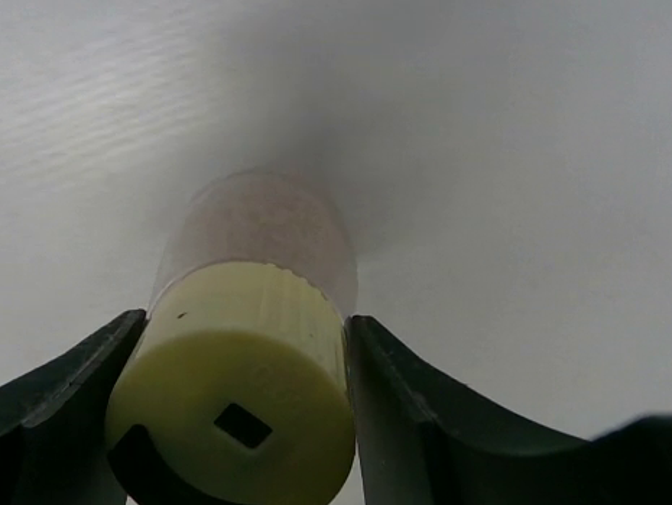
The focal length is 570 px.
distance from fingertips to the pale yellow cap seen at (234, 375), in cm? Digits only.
5.1
